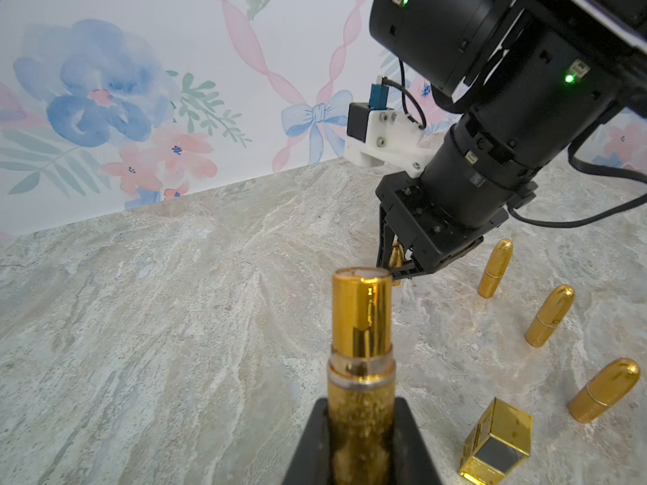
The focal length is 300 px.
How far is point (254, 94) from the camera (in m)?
0.479
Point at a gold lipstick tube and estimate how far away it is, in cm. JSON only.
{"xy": [351, 377], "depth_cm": 7.1}
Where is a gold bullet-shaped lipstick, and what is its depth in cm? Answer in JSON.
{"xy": [616, 378], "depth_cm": 21.7}
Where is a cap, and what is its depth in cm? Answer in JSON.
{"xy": [503, 252], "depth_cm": 30.7}
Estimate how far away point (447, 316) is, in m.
0.325
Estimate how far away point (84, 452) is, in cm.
22.6
